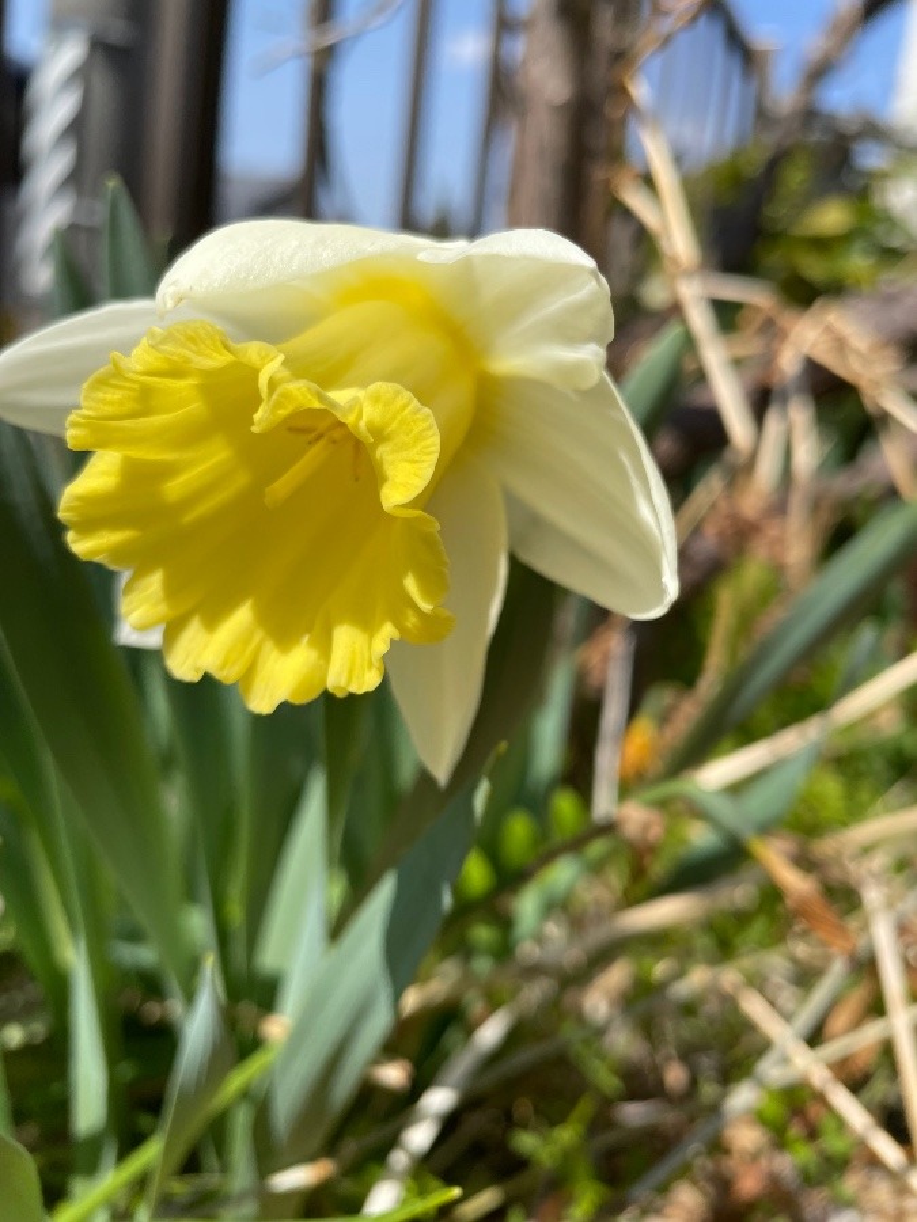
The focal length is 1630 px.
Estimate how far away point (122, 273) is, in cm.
21.7
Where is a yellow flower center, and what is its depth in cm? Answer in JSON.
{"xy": [276, 492], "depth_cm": 19.2}
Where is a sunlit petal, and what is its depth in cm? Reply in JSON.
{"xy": [474, 611], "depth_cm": 19.1}
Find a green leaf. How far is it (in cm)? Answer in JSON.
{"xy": [366, 983], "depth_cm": 18.8}
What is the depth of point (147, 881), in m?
0.202
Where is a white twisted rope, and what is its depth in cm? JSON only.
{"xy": [49, 156], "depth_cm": 56.5}
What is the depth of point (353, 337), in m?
0.185
